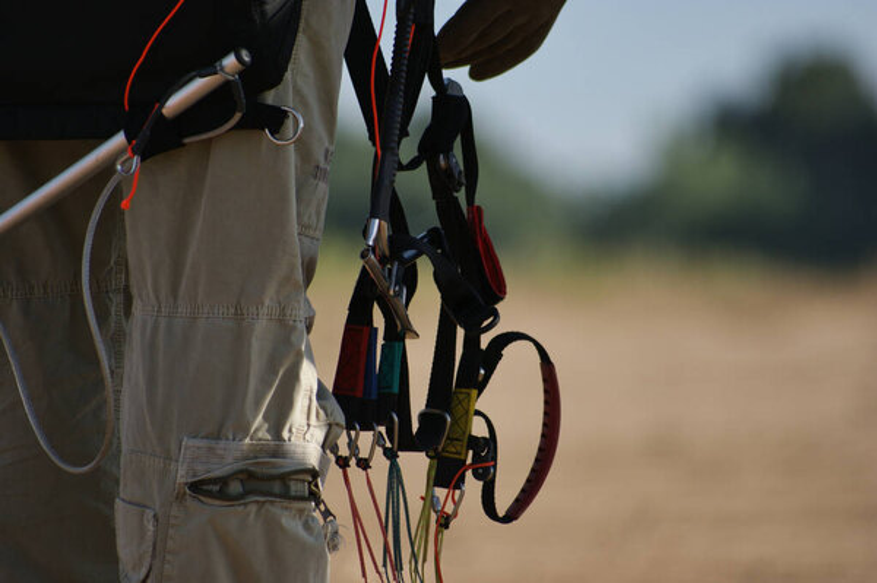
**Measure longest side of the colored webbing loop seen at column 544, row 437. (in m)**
0.16 m, roughly.

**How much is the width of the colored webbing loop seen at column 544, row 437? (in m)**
About 0.06 m.

